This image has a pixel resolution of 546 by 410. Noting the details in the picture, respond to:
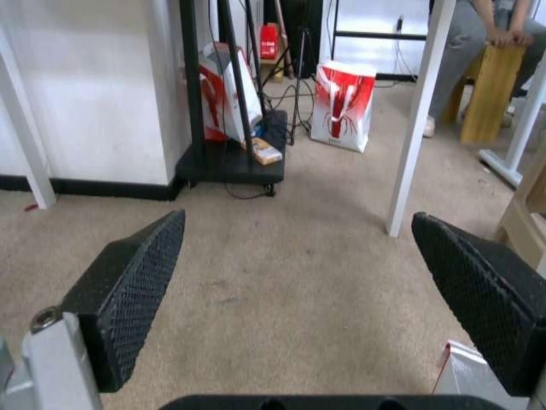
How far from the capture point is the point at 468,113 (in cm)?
156.2

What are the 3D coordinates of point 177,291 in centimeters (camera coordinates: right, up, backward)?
(-25.2, -16.5, -72.4)

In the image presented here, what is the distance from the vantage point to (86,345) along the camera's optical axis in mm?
67

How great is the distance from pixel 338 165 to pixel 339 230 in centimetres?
43.2

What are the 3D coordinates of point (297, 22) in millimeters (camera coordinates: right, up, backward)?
(222, 1310, -2585)

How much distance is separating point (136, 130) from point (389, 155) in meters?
1.164

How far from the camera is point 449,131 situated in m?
1.724

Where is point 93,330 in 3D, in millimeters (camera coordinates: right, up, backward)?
(-43, -22, -66)

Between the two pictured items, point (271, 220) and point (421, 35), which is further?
point (421, 35)

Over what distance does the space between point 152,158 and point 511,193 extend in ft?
4.796

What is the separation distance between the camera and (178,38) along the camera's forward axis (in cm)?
103.4

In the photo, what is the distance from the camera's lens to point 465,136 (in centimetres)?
159.4

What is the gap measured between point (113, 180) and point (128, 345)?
1.097m

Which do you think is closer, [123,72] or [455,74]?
[123,72]

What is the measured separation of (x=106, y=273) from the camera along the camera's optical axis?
7.7cm

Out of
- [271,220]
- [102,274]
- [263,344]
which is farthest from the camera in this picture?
[271,220]

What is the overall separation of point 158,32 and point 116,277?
97.3 centimetres

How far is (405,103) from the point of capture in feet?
7.196

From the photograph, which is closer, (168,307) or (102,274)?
(102,274)

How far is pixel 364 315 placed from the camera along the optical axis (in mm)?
678

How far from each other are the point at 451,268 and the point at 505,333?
0.076 feet

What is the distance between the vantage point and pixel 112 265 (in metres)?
0.080

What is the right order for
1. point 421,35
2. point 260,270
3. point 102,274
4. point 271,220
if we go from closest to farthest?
point 102,274, point 260,270, point 271,220, point 421,35
